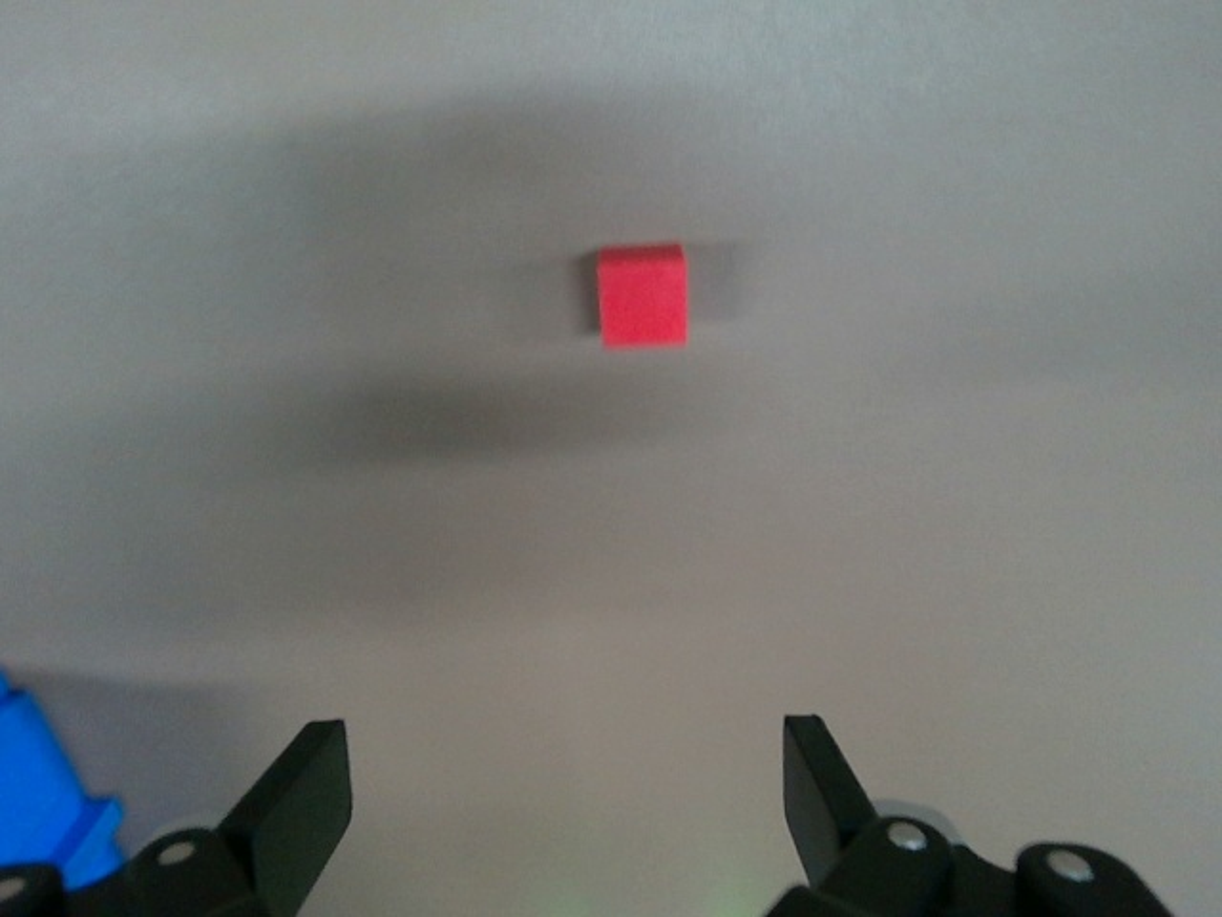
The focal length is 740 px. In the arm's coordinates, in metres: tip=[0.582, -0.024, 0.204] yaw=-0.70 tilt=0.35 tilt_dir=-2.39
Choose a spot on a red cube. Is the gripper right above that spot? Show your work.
Red cube: pixel (642, 281)
Where the gripper would land: (605, 390)
Offset right in the image ≈ 0.018 m
Offset up in the image ≈ 0.058 m
Image right, in the arm's axes = (cos(yaw), sin(yaw)) = (cos(-0.70), sin(-0.70)) = (0.765, -0.644)
Image up, in the arm's axes = (-sin(yaw), cos(yaw)) = (0.644, 0.765)
Move = offset right · image right + offset up · image up = 0.018 · (0.765, -0.644) + 0.058 · (0.644, 0.765) = (0.051, 0.033) m
Goal = tip + move = (0.582, -0.024) + (0.051, 0.033) = (0.633, 0.009) m
Length of the move = √(0.051² + 0.033²) = 0.061 m
Lined up (within 0.02 m)? 0.061 ≥ 0.02, so no
